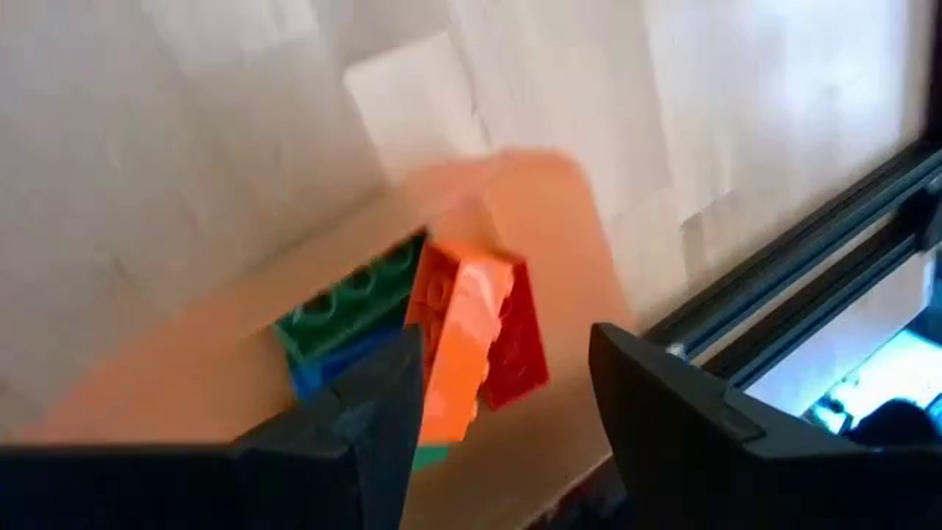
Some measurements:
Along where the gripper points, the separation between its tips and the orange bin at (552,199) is 123 millimetres.
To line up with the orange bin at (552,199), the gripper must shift right.
